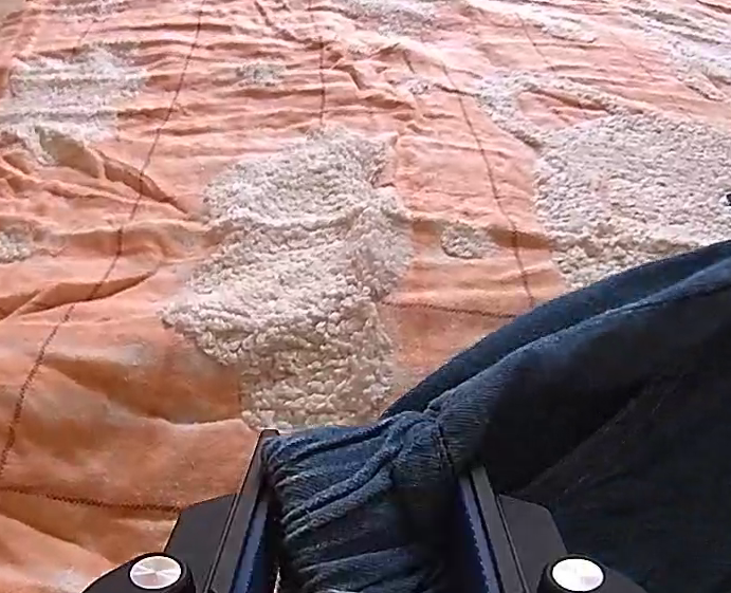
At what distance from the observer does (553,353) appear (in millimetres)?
124

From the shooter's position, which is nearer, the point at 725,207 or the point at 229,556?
the point at 229,556

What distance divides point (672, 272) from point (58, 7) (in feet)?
1.52

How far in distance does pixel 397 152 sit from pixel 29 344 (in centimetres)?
18.3

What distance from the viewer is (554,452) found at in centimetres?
12.4

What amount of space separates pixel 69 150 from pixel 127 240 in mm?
83

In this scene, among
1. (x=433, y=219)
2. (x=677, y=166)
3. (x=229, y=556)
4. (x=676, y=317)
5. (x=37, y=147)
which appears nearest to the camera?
(x=229, y=556)

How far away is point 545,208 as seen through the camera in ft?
0.90

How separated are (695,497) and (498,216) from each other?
0.15m

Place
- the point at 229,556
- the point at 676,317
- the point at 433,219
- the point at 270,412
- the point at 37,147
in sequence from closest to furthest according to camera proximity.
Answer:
the point at 229,556, the point at 676,317, the point at 270,412, the point at 433,219, the point at 37,147

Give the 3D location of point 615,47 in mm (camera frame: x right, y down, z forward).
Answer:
(188, -188, 440)

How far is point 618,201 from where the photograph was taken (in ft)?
0.94

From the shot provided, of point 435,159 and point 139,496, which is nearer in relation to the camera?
point 139,496

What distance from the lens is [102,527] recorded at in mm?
152

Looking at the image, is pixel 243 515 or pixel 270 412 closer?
pixel 243 515

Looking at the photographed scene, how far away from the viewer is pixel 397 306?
8.50 inches

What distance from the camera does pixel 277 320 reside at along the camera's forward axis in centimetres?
20.1

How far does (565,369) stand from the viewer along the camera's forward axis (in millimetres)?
123

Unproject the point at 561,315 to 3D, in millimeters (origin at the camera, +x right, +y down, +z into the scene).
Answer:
(43, 4, 139)

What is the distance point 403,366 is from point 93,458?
96mm

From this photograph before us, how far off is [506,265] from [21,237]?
0.19m

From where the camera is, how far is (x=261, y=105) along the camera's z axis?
0.33 m

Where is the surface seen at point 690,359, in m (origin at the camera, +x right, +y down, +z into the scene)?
(0.073, 0.014, 0.134)
